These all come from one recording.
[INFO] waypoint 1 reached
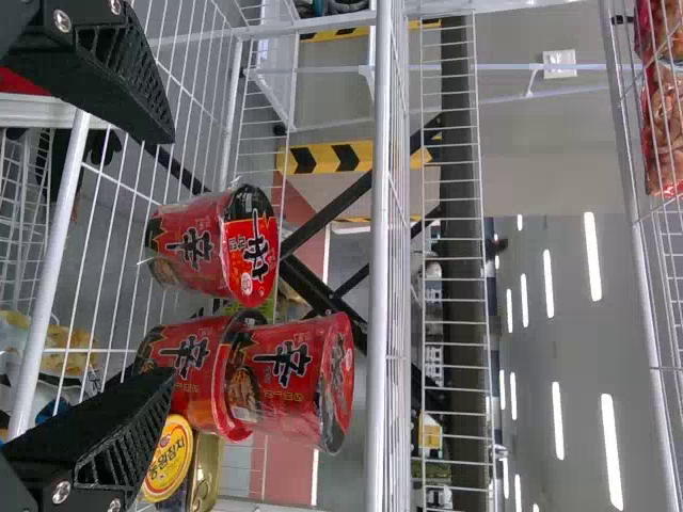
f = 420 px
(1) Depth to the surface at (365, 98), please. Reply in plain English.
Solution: Seen from the camera, the surface at (365, 98) lies at a depth of 1.81 meters.
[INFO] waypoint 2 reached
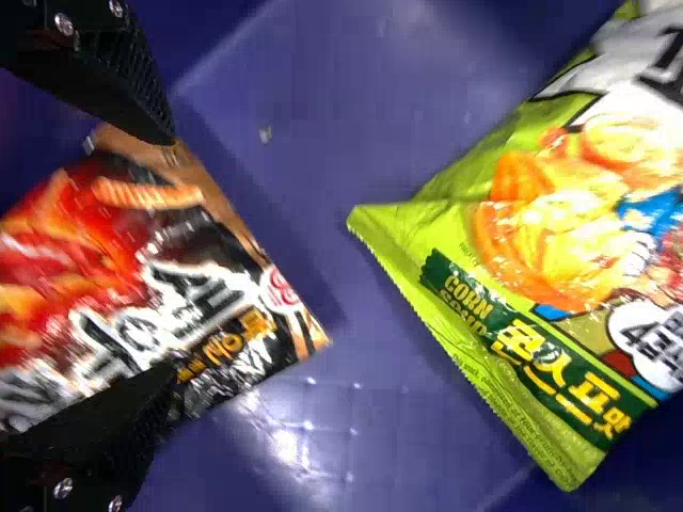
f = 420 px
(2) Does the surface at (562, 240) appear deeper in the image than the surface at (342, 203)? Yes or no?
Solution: No.
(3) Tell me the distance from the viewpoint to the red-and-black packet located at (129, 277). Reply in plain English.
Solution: The z-distance from the camera to the red-and-black packet located at (129, 277) is 0.20 meters.
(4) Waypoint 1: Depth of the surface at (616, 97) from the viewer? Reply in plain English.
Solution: The range from the camera to the surface at (616, 97) is 0.54 meters.
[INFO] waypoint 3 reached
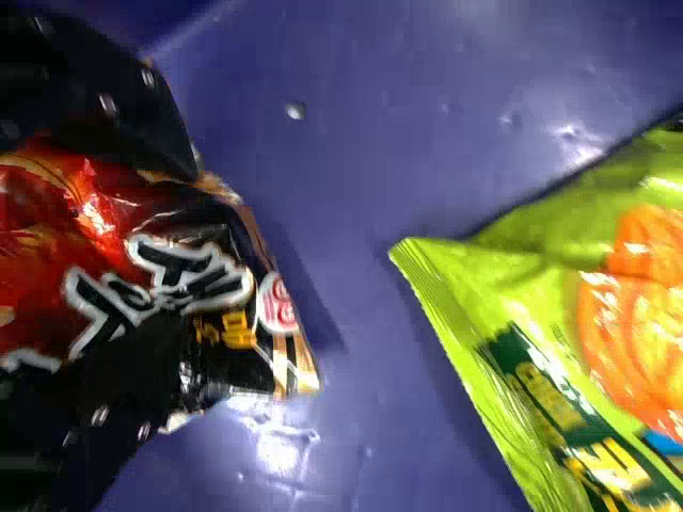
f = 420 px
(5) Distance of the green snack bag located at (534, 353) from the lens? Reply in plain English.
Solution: As far as I can tell, the green snack bag located at (534, 353) is 0.15 meters from the camera.
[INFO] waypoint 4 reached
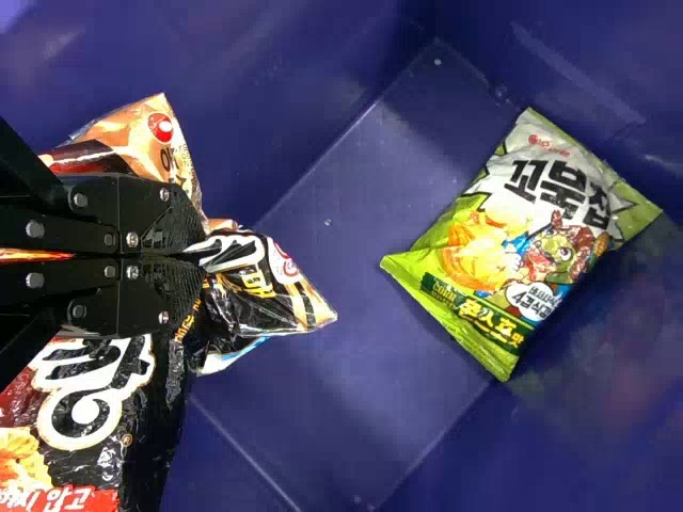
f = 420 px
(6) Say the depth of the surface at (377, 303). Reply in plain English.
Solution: The surface at (377, 303) lies at roughly 0.31 meters from the camera.
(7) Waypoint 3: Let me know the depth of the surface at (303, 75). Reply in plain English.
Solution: The range from the camera to the surface at (303, 75) is 0.20 meters.
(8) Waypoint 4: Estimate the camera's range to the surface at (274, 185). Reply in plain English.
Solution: The distance between the lens and the surface at (274, 185) is 0.30 meters.
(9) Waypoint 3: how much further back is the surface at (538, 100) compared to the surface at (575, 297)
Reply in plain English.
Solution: Relative to the surface at (575, 297), the surface at (538, 100) is further back by 0.04 meters.
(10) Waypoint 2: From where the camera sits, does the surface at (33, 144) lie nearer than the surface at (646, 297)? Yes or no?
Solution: No.
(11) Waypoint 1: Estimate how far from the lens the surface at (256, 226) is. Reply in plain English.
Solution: The surface at (256, 226) appears at a camera distance of 0.50 meters.
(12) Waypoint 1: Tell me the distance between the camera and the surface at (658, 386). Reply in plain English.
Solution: In camera coordinates, the surface at (658, 386) has a depth of 0.46 meters.
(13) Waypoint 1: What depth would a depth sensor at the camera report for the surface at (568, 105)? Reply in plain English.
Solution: The estimated depth of the surface at (568, 105) from the camera is 1.59 meters.
